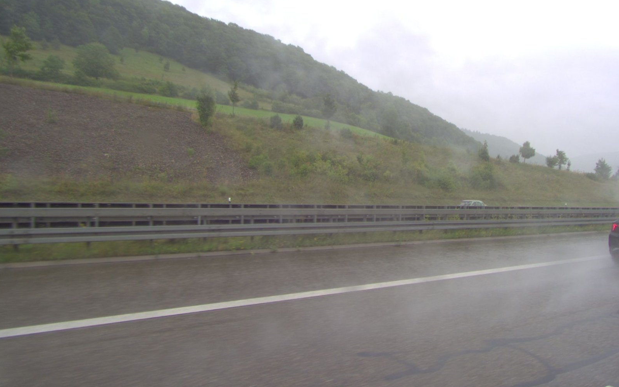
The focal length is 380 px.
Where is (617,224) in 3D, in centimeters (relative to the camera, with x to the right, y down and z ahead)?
(625, 61, 742)

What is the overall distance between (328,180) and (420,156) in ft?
64.8

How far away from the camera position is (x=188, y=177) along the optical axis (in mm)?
34355

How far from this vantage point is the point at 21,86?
43.0 m

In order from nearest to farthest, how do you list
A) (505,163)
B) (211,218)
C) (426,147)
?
(211,218) < (426,147) < (505,163)

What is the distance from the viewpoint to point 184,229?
9.93 metres

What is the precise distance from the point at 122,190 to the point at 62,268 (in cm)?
2308

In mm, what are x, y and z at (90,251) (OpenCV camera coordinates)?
(-5014, 1283, 9008)

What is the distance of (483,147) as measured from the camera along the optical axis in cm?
7241

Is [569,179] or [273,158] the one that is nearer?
[569,179]

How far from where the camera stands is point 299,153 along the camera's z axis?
45402 mm

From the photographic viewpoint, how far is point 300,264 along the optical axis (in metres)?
11.4

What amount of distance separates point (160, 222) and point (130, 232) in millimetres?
1417

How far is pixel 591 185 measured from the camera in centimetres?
679

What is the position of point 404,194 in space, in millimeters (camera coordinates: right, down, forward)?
(11144, 142, 43937)

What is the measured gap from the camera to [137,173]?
32846mm

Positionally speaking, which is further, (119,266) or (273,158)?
(273,158)

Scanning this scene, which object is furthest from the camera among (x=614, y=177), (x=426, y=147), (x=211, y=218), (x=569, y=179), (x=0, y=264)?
(x=426, y=147)

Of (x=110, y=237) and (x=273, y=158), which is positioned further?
(x=273, y=158)

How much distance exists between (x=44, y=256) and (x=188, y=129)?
3783 cm

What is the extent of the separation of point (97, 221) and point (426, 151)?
190ft

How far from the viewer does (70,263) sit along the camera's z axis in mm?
8686

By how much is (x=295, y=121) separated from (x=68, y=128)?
27.8m
